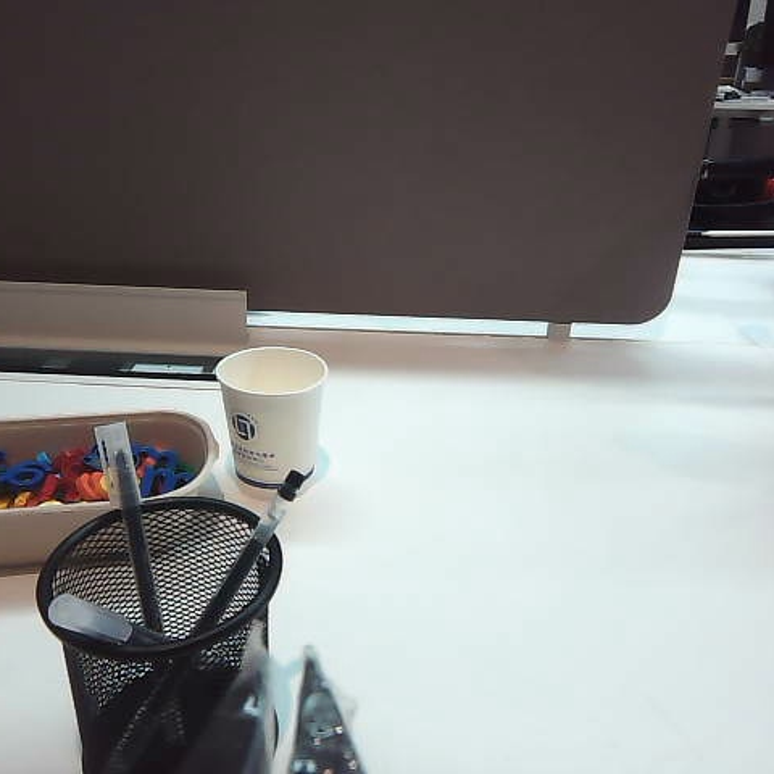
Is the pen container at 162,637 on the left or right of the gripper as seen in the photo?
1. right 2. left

2. left

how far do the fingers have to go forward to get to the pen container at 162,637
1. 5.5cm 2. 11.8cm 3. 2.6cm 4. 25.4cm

2. 11.8cm

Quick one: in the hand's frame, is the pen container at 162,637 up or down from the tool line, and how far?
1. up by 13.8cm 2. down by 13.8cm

2. down by 13.8cm

